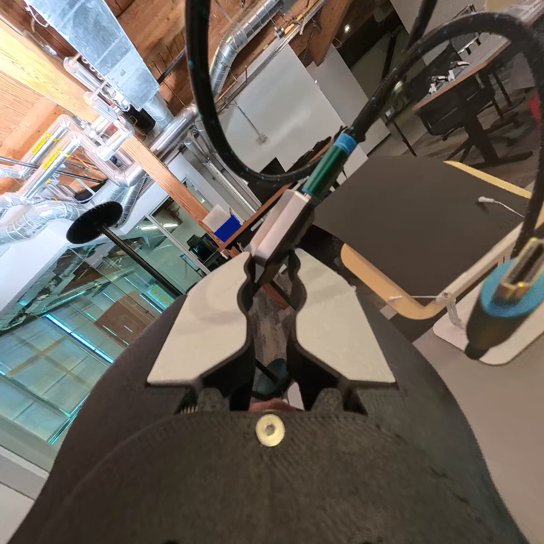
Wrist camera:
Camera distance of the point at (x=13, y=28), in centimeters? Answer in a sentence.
The depth of the point at (x=13, y=28) is 140.3 centimeters.

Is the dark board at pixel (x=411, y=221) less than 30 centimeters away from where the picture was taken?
No.

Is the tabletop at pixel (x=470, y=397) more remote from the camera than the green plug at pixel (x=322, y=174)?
Yes.

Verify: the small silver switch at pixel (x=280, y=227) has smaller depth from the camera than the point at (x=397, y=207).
Yes.

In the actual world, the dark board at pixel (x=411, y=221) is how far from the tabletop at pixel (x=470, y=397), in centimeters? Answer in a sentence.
A string stretched from the dark board at pixel (x=411, y=221) to the tabletop at pixel (x=470, y=397) would measure 36.8 centimeters.

